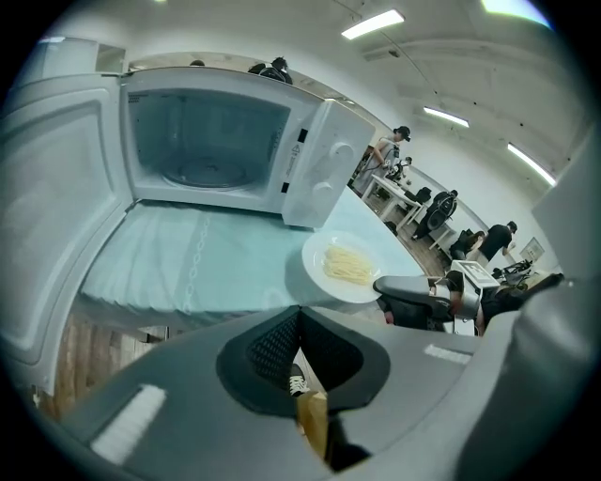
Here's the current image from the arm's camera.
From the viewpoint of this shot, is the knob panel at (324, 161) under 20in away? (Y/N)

Y

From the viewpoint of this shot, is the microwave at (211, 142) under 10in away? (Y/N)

N

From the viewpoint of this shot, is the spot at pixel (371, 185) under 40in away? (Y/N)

N

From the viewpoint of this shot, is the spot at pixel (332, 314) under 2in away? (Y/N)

N

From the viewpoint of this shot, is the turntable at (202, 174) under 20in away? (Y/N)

Y

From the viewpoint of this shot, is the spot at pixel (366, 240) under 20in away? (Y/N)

Y

